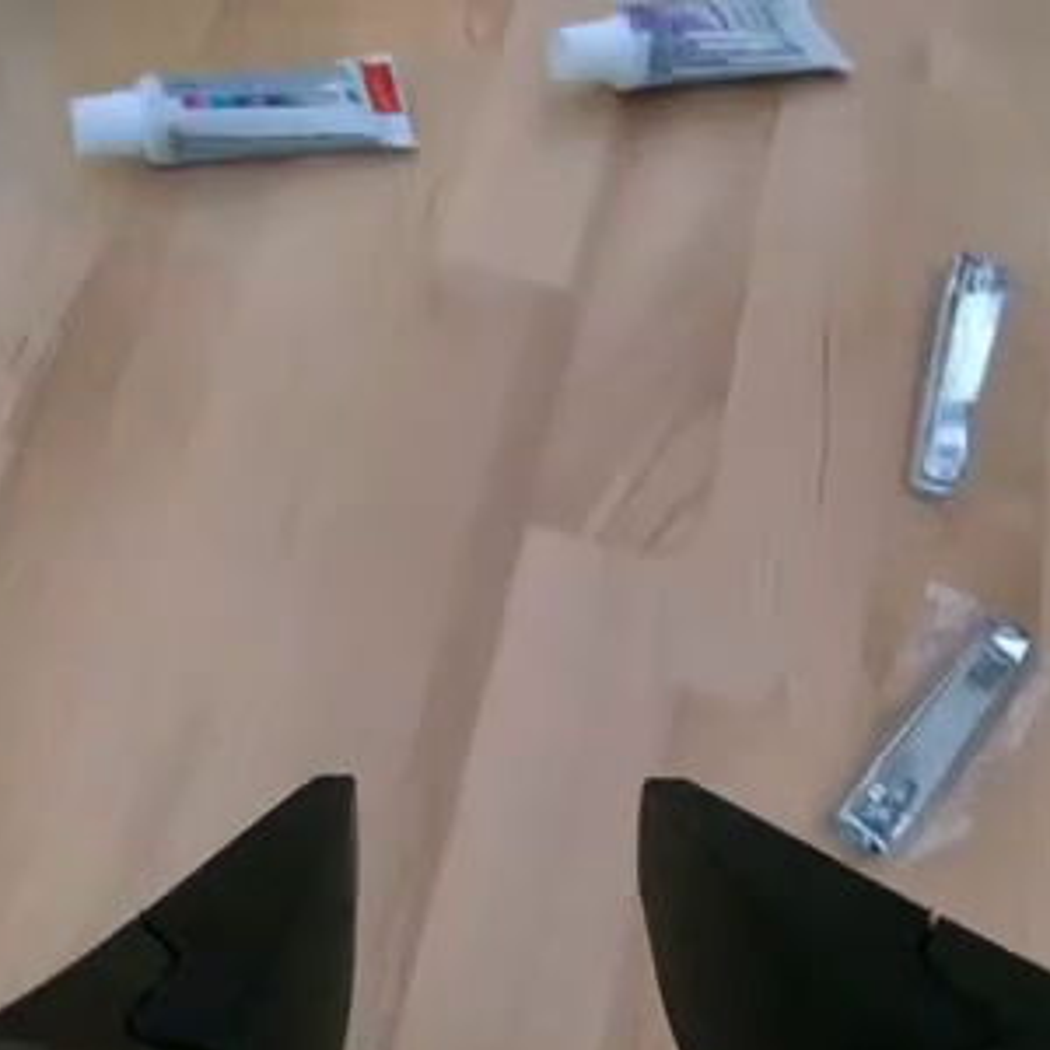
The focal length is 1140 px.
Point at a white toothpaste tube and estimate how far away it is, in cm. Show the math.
Location: (187, 120)
Endpoints: (71, 124), (403, 102)
Size in the image = √((403 − 71)² + (124 − 102)²) = 333 px
Actual size ≈ 10.0 cm
Depth = focal length × actual size ÷ size in the image = 1140 × 10.0 ÷ 333 = 34.2 cm
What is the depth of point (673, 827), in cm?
9.7
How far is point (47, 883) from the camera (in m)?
0.26
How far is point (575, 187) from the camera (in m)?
0.35
